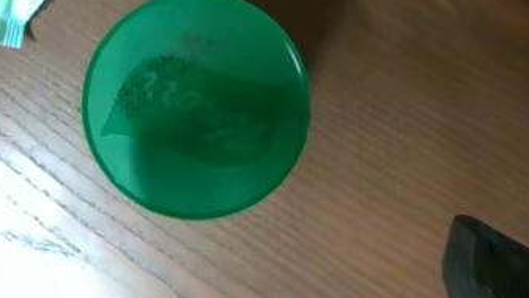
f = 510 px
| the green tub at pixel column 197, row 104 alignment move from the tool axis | left by 0.0 inches, then up by 0.4 inches |
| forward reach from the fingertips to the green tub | 1.9 inches |
